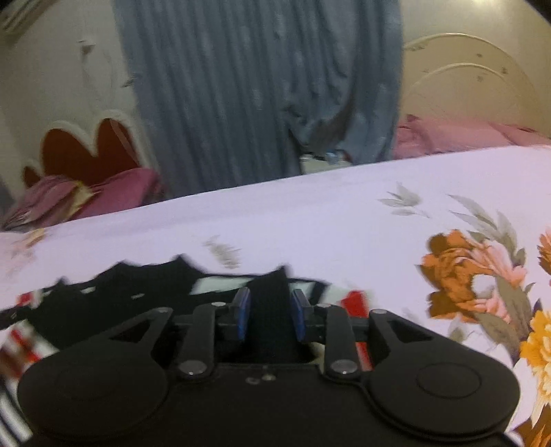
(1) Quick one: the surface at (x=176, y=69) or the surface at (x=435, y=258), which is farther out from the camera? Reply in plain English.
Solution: The surface at (x=176, y=69) is the more distant one.
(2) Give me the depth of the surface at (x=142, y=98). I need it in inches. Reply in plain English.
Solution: Looks like 45.2 inches.
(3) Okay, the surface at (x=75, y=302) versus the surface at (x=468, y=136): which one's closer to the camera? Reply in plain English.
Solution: Should be the surface at (x=75, y=302).
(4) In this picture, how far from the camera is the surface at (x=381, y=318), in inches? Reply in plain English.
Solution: The surface at (x=381, y=318) sits about 3.4 inches away.
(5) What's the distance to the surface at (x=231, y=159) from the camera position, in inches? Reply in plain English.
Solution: It's roughly 54.2 inches from the lens.
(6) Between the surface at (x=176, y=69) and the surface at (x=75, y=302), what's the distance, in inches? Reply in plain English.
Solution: They're about 50.1 inches apart.
